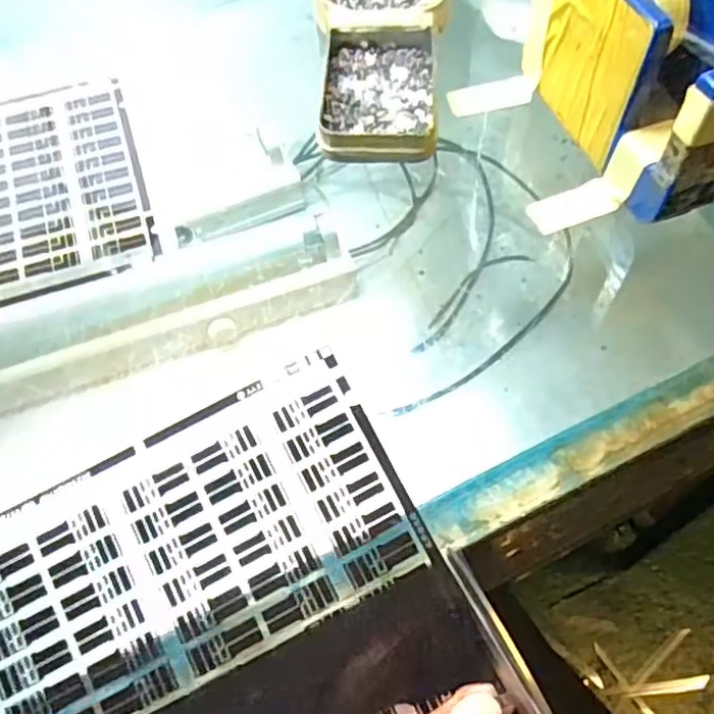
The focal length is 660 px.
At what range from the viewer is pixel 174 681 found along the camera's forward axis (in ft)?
0.713

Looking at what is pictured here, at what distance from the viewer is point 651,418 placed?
0.269 m

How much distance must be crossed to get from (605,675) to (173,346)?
2.596ft

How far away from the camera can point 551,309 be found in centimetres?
49.9

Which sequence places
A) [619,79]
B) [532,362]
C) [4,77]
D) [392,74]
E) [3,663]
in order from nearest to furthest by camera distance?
1. [3,663]
2. [619,79]
3. [392,74]
4. [532,362]
5. [4,77]

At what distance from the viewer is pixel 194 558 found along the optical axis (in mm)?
227

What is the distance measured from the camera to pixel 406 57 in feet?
1.249

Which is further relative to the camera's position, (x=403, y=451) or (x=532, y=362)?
(x=532, y=362)

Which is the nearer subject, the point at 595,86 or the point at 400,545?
the point at 400,545

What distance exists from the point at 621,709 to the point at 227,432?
89.9 cm

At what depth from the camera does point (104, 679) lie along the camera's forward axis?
0.220 meters

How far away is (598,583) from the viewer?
96.2 centimetres

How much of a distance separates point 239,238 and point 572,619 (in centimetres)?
76.5

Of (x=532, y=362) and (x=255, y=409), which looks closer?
(x=255, y=409)

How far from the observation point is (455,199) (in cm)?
56.1

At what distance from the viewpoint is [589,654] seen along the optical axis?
36.19 inches

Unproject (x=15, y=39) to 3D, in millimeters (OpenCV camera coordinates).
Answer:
(-322, -300, 661)

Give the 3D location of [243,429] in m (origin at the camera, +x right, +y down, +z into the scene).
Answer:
(-0.040, 0.026, 0.238)

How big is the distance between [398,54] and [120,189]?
6.74 inches

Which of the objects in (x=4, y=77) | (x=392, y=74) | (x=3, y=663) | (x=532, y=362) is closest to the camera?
(x=3, y=663)

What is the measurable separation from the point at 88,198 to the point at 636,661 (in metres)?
0.939

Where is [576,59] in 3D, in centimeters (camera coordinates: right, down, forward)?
(10.6, -14.3, 31.9)

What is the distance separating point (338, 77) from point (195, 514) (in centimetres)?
25.6
